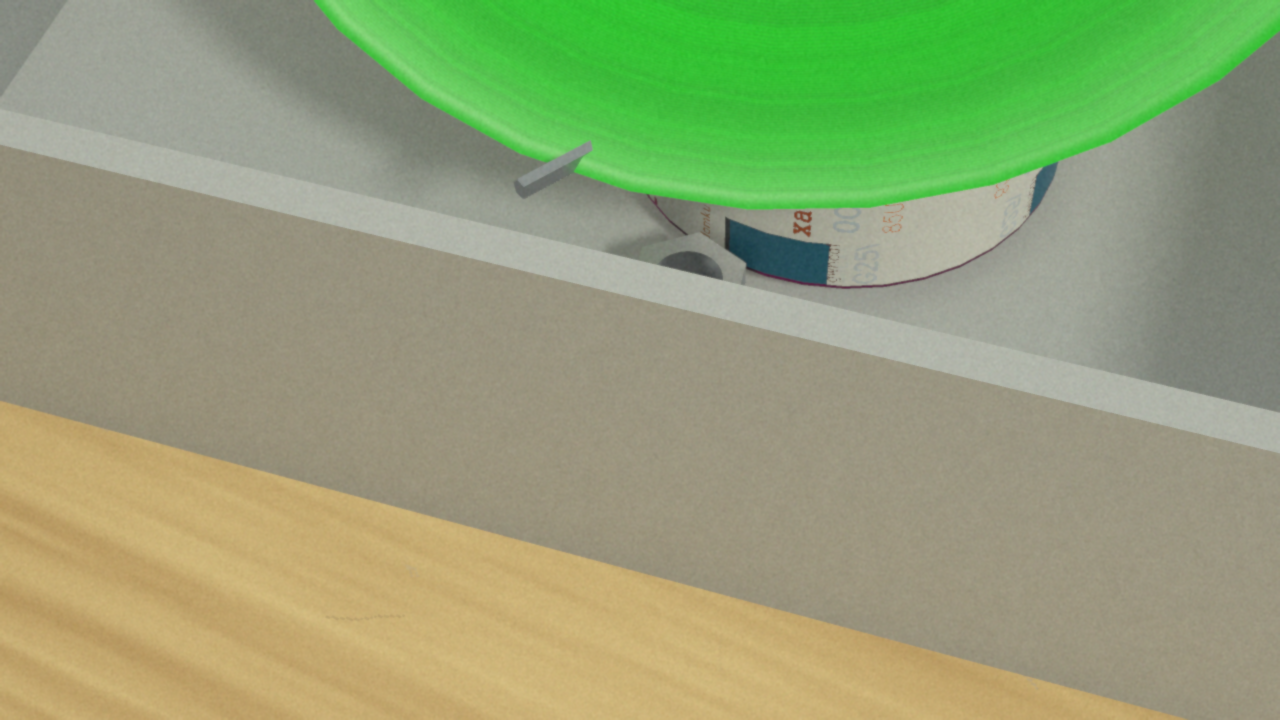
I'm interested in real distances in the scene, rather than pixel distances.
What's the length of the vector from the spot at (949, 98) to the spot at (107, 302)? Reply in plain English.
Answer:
Taking depth into account, the spot at (949, 98) and the spot at (107, 302) are 14.4 centimetres apart.
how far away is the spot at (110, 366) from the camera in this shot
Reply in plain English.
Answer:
The scene depth at the spot at (110, 366) is 36.4 centimetres.
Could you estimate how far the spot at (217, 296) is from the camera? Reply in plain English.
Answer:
From the viewpoint of this photo, the spot at (217, 296) is 33.6 centimetres away.
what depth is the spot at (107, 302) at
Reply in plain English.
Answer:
The image puts the spot at (107, 302) at a depth of 34.8 centimetres.
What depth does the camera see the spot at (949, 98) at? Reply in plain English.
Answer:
The z-distance from the camera to the spot at (949, 98) is 36.0 centimetres.
